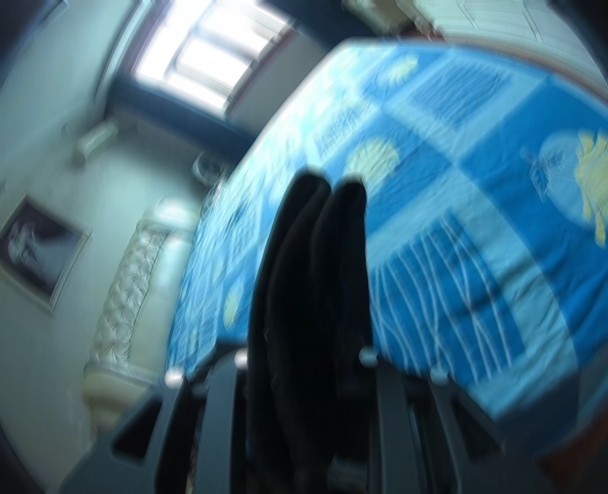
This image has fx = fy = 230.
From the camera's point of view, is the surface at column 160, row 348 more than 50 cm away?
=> yes
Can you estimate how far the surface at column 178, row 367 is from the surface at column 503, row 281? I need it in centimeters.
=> about 125.4 cm
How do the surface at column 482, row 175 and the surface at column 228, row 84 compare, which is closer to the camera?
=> the surface at column 482, row 175
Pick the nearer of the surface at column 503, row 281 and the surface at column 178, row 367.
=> the surface at column 503, row 281
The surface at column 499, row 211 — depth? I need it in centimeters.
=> about 16.4 cm
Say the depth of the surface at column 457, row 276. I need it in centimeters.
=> about 18.3 cm
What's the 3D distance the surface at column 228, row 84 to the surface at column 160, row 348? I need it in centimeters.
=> about 313.4 cm
